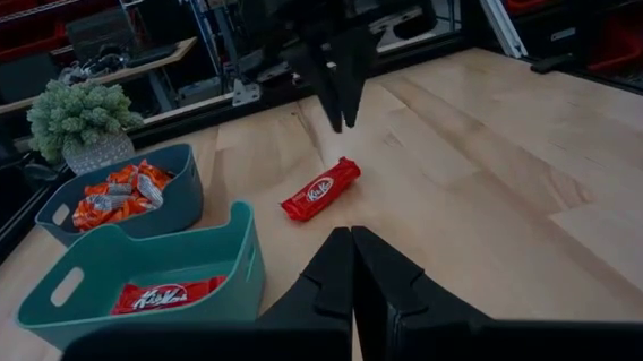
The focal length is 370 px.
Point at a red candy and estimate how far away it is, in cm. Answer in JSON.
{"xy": [323, 190], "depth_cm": 35.1}
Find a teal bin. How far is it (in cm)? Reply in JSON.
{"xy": [189, 256], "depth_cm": 31.3}
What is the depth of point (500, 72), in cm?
51.9
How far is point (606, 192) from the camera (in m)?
0.273
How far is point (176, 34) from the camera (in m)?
3.095
